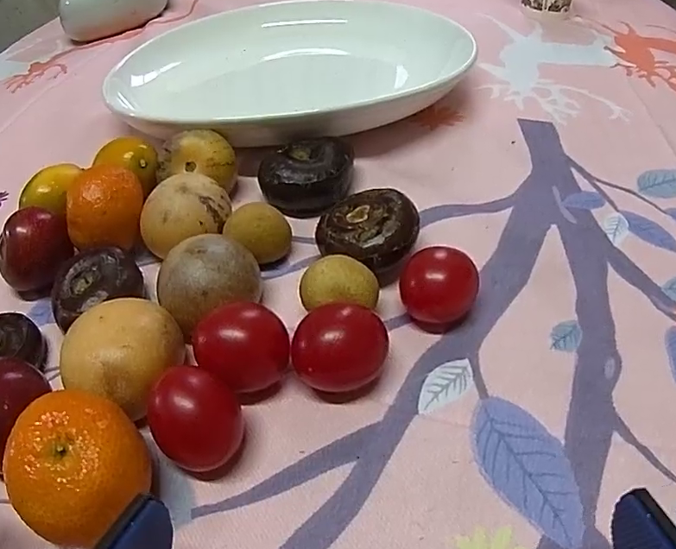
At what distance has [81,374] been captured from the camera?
0.514ft

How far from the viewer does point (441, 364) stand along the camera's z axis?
0.594ft

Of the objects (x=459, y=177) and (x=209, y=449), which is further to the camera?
(x=459, y=177)

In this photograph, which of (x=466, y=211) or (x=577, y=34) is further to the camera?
(x=577, y=34)

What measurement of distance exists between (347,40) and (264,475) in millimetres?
363

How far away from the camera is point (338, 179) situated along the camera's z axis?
0.805ft

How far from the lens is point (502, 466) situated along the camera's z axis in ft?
0.488

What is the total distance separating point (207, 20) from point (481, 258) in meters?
0.344

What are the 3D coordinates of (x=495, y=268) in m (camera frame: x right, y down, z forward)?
(0.066, -0.004, 0.215)

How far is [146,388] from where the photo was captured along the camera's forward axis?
0.520ft

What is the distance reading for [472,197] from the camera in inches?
9.99

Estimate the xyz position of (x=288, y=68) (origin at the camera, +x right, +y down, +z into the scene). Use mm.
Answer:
(-39, -156, 380)

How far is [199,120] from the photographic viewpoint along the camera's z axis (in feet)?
0.840

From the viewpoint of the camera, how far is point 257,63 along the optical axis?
0.395m

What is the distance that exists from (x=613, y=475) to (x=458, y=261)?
3.61 inches

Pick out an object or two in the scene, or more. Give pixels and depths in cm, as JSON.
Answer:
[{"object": "orange", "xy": [78, 466], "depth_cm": 12.2}, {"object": "tomatoes", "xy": [338, 348], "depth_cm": 16.3}]

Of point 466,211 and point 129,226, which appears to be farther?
point 466,211

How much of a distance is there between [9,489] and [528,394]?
168 millimetres
